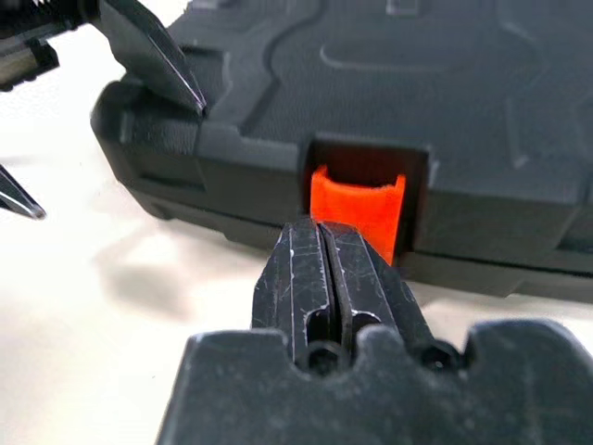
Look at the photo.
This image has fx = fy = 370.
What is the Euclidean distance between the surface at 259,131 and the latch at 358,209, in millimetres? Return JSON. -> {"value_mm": 41}
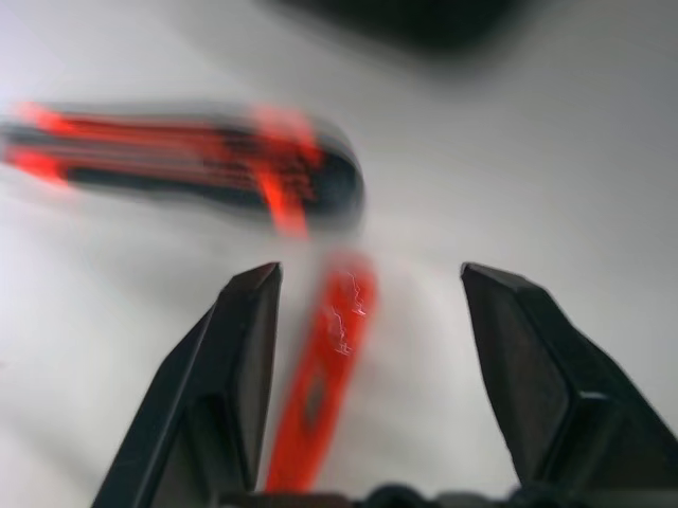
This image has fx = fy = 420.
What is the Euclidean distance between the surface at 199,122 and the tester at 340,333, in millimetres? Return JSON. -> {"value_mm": 100}
